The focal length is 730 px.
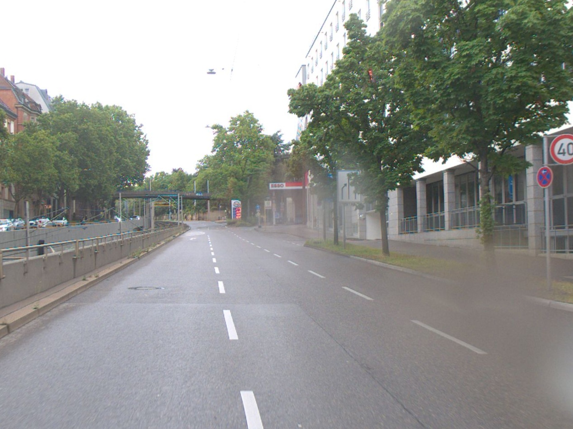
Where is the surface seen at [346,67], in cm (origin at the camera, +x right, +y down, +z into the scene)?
(235, -560, 2948)

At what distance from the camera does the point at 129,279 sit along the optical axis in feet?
62.9

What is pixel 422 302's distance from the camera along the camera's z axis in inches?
572

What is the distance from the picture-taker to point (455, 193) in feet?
145

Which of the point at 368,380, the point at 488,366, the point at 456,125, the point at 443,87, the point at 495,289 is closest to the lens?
the point at 368,380

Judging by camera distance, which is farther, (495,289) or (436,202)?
(436,202)

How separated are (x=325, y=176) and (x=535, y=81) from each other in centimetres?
2614

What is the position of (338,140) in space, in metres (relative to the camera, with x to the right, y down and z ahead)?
(2.35, -3.20, 33.56)

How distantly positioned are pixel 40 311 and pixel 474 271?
13297mm

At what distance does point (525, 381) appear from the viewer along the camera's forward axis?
7394 mm

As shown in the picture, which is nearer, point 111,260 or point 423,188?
point 111,260

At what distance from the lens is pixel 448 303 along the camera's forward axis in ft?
47.5

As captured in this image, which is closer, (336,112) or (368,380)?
(368,380)

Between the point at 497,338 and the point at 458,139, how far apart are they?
9.43 metres

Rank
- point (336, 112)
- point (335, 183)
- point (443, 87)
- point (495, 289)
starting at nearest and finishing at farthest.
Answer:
point (495, 289), point (443, 87), point (336, 112), point (335, 183)

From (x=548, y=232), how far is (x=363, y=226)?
32.8 meters

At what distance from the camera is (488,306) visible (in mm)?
13921

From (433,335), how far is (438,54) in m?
9.95

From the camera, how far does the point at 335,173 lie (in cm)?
4199

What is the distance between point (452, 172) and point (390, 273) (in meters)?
17.3

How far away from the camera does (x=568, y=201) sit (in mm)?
30615

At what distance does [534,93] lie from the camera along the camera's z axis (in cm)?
1719

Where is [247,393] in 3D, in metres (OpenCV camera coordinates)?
(-0.36, 1.55, 6.63)
